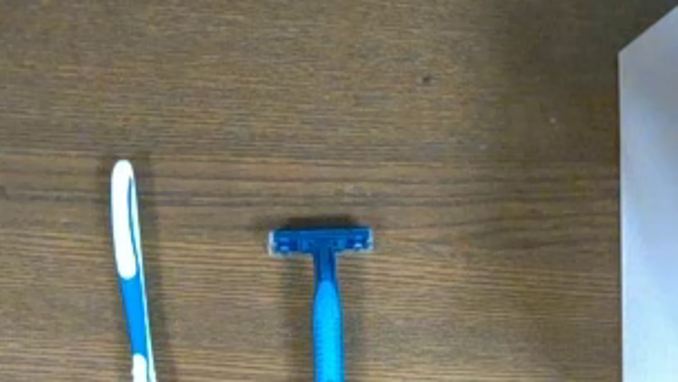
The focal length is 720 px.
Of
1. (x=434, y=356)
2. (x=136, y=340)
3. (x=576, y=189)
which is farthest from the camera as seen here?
(x=576, y=189)

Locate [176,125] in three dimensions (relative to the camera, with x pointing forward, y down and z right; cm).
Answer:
(31.2, -2.8, -7.0)

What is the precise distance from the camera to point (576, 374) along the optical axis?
1.008ft

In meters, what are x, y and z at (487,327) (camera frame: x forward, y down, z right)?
(0.307, 0.059, 0.063)

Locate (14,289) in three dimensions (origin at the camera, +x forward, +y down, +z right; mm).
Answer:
(289, 40, -132)

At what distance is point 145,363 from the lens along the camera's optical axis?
28.1 cm

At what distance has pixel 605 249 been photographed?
1.051 feet

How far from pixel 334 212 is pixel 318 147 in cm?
2.9

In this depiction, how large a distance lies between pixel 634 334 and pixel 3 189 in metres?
0.269

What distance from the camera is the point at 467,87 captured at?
33.0cm

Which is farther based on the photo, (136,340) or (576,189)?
(576,189)

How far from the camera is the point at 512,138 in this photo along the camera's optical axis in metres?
0.327

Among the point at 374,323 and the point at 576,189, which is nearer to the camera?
the point at 374,323

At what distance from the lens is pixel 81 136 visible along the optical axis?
0.306 meters

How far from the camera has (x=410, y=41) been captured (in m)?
0.332

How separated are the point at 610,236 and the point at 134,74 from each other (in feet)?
0.725

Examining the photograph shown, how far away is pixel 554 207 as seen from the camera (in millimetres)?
322

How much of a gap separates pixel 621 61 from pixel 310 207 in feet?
0.525

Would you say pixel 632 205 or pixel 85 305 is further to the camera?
pixel 632 205

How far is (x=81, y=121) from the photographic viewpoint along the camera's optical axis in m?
0.307

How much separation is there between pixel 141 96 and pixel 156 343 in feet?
0.346

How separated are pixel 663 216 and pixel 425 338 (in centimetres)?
10.7

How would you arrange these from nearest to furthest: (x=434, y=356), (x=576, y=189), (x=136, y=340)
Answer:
1. (x=136, y=340)
2. (x=434, y=356)
3. (x=576, y=189)
